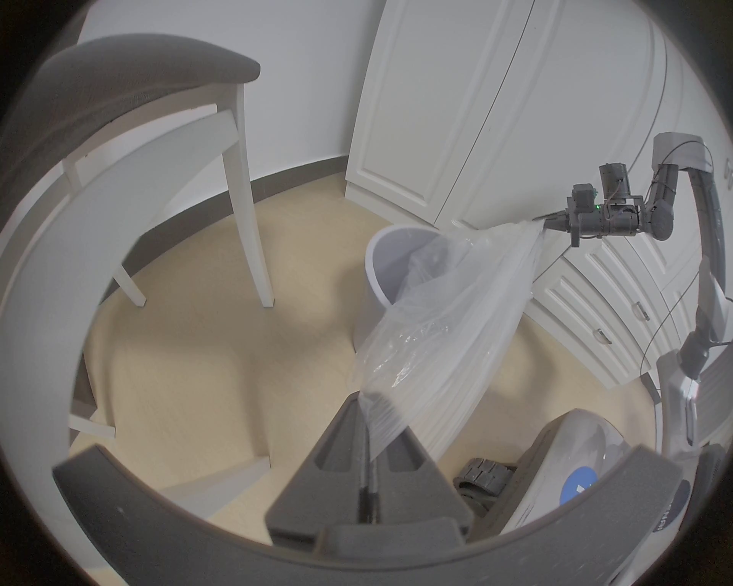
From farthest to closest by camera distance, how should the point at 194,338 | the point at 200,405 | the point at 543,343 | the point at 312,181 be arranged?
the point at 312,181 > the point at 543,343 > the point at 194,338 > the point at 200,405

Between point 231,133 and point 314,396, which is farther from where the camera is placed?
point 314,396

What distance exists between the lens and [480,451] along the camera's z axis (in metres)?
0.34

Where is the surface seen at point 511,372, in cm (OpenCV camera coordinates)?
(42.4, 22.7, 47.7)

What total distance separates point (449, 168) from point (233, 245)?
0.70 metres

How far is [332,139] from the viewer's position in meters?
0.77

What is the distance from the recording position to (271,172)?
64.9 cm

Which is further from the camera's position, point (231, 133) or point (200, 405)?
point (200, 405)

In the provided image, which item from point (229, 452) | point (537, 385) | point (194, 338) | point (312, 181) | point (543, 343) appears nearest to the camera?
point (229, 452)

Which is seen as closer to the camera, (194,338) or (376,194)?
(194,338)

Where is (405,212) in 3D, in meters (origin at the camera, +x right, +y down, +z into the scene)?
(0.146, -0.309, 0.704)

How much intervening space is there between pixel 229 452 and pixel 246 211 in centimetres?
41.2

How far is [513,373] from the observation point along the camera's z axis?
1.567 feet

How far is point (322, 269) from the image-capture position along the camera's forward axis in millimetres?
550

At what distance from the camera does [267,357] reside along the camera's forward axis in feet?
1.23

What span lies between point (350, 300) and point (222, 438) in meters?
0.41

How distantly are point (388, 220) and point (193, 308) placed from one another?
72.3 centimetres

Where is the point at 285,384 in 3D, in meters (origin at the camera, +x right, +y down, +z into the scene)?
(-0.160, 0.176, 0.353)

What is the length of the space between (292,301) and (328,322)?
0.10 m

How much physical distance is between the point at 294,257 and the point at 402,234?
351 millimetres

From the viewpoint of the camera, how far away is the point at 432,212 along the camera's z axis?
0.63 m

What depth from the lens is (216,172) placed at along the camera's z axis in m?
0.47

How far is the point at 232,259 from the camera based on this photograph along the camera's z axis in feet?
1.63
